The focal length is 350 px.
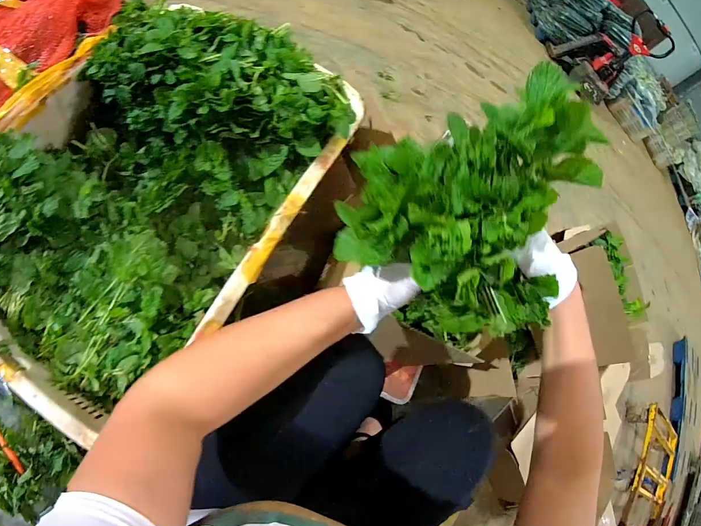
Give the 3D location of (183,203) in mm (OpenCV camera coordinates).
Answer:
(-261, -98, 505)

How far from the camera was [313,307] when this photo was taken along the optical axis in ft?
0.973

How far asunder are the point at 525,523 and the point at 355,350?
0.248 metres

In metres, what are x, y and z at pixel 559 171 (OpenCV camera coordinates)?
(0.178, -0.079, 0.251)

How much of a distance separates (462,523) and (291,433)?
0.802m

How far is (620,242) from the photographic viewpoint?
22.88 inches

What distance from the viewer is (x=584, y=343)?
28.8cm

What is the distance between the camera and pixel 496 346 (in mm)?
677

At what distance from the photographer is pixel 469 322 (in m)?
0.352

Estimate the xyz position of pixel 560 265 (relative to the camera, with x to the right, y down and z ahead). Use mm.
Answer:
(210, -2, 305)

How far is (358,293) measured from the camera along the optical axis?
31.0 centimetres

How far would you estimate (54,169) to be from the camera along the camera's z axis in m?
0.332

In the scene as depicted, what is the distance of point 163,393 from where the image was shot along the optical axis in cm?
22.0

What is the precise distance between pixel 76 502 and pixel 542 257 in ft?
1.313

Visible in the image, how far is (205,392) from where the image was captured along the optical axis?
236 mm
